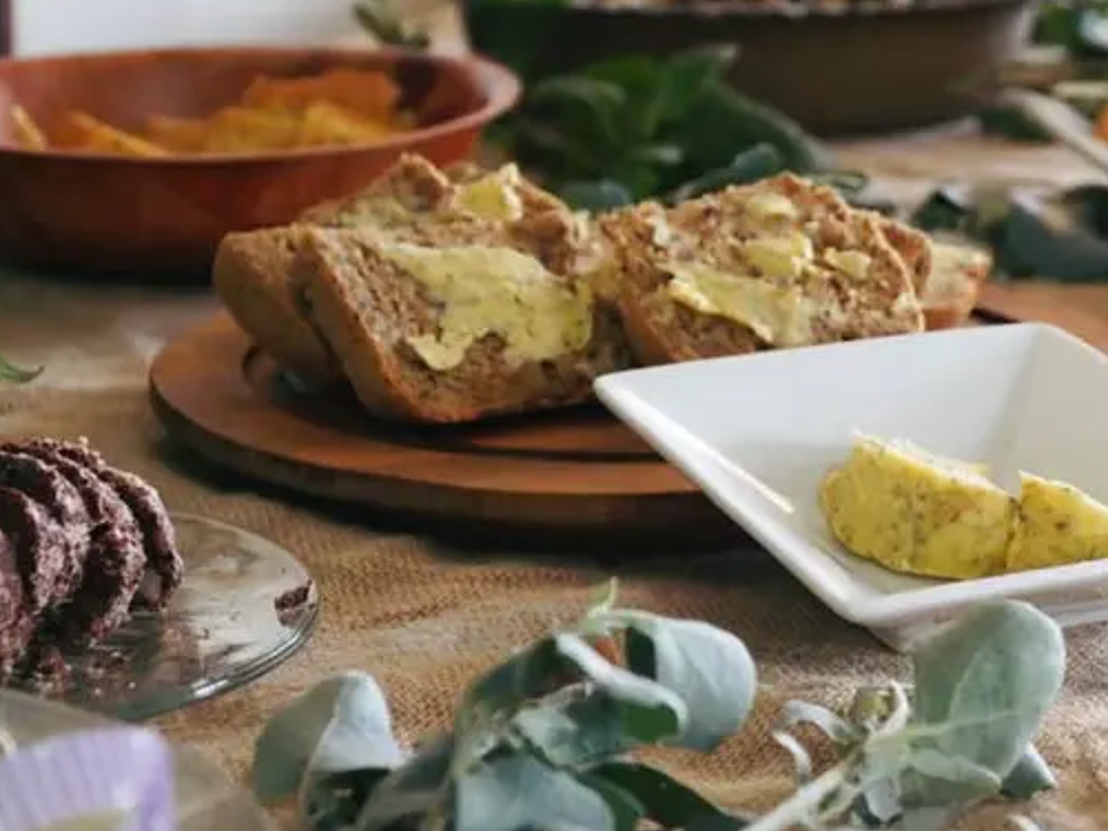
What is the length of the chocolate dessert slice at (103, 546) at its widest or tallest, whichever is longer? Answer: I'd put the chocolate dessert slice at (103, 546) at 4.5cm.
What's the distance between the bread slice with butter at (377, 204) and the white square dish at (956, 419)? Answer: The distance is about 18.4cm.
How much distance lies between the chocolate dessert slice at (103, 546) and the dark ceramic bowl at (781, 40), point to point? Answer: Around 61.6cm, point to point.
